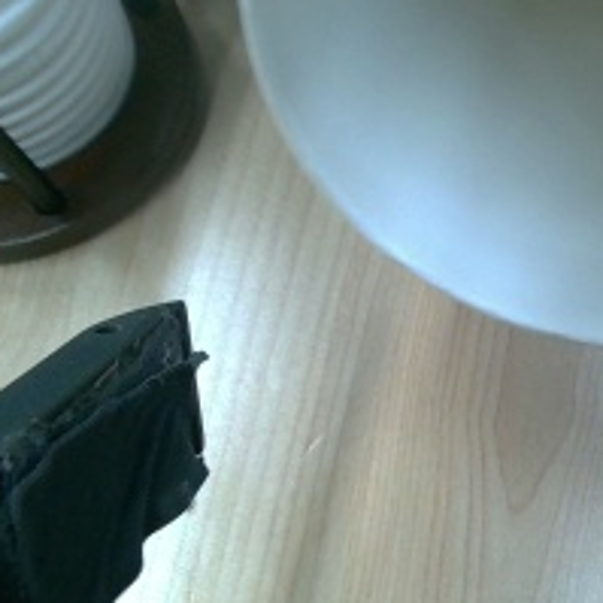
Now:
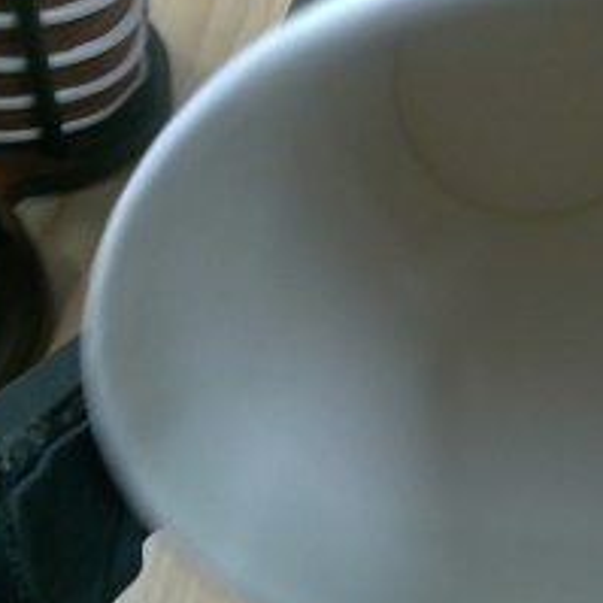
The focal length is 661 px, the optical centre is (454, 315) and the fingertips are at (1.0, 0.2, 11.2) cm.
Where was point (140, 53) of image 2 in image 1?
out of view
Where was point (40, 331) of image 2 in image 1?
[196, 105]
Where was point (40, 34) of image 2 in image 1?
out of view
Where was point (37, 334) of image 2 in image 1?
[194, 109]
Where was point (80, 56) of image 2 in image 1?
out of view
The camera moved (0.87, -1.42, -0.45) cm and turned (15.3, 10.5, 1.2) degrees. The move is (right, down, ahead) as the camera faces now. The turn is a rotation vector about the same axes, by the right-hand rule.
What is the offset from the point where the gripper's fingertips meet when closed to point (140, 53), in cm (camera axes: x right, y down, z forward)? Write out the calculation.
Same point in image 1: out of view, so can't triangulate
Estimated depth ~ 22.1 cm
Right of the camera ~ -10.6 cm
Down from the camera ~ -8.9 cm
Offset = (right, down, depth) - fingertips = (-10.6, -8.9, 22.1) - (1.0, 0.2, 11.2) = (-11.6, -9.1, 10.9) cm
If I closed now, would that point be between the fingertips? no
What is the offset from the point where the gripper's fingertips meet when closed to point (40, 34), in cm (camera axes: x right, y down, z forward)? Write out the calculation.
Same point in image 1: out of view, so can't triangulate
Estimated depth ~ 17.6 cm
Right of the camera ~ -11.2 cm
Down from the camera ~ -7.6 cm
Offset = (right, down, depth) - fingertips = (-11.2, -7.6, 17.6) - (1.0, 0.2, 11.2) = (-12.2, -7.8, 6.4) cm
If I closed now, would that point be between the fingertips? no
